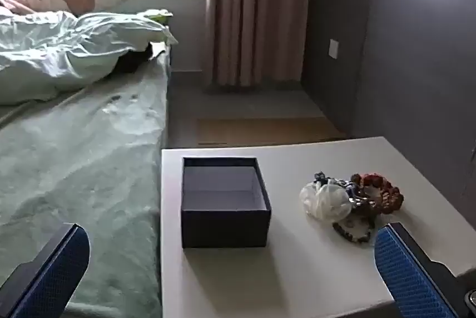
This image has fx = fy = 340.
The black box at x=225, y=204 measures 10.2 centimetres across.
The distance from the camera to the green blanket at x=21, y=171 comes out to 49.4 centimetres.
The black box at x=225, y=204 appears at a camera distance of 39.0 centimetres.
